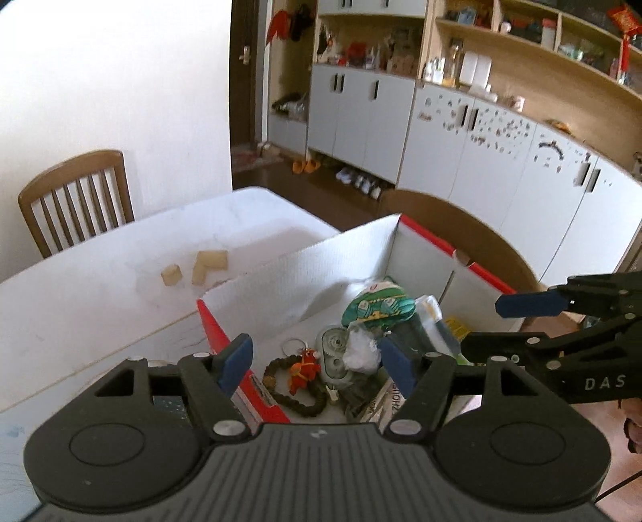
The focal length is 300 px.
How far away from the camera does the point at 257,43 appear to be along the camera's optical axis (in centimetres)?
234.9

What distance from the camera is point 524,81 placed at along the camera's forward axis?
1.31m

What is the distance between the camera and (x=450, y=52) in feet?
5.02

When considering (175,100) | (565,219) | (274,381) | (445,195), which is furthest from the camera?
(445,195)

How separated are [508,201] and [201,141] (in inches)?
67.53

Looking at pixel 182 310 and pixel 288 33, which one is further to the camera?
pixel 288 33

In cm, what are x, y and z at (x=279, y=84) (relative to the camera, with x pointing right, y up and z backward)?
(-40.3, 188.5, -268.5)

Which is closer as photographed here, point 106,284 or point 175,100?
point 106,284

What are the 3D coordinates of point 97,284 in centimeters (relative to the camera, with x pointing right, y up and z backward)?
(-35.2, -2.8, -38.3)

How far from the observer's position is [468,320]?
355 millimetres

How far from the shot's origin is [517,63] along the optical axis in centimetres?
128.1

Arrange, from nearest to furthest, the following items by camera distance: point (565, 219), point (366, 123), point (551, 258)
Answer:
point (565, 219)
point (551, 258)
point (366, 123)

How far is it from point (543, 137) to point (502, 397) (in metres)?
1.81

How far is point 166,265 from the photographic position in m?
0.43

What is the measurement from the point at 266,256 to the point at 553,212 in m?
1.70

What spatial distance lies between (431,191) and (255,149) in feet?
6.13

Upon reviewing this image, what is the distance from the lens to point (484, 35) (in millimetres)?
1235

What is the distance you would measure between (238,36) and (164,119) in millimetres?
2054

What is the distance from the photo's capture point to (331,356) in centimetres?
32.3

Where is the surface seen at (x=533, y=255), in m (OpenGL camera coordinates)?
(1.345, 0.074, -1.523)

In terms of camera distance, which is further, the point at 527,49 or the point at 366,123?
the point at 366,123

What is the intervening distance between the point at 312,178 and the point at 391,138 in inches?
32.73

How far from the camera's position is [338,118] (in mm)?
2219
